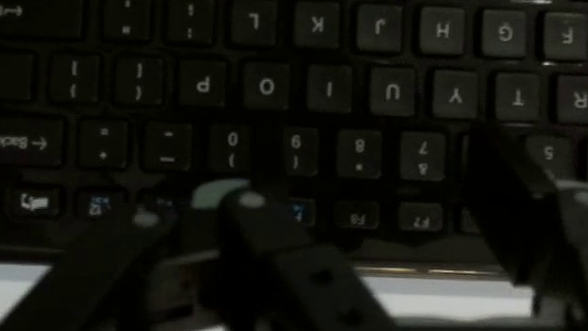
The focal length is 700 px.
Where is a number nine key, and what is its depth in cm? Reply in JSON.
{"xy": [300, 153], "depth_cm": 20.6}
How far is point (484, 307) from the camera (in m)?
0.228
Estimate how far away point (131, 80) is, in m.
0.206
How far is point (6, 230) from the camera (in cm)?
20.5
